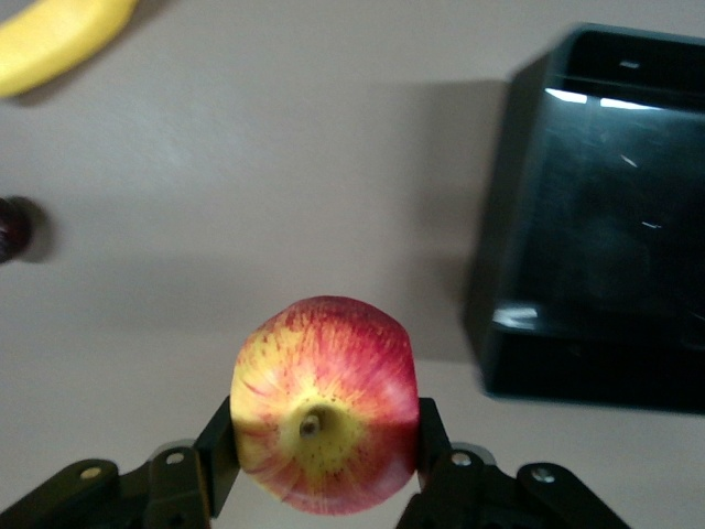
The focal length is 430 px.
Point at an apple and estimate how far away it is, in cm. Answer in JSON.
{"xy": [324, 396], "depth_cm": 13.3}
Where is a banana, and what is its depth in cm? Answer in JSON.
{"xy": [52, 35], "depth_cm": 32.4}
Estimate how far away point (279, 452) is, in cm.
13.4
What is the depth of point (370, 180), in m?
0.379
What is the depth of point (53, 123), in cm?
37.0
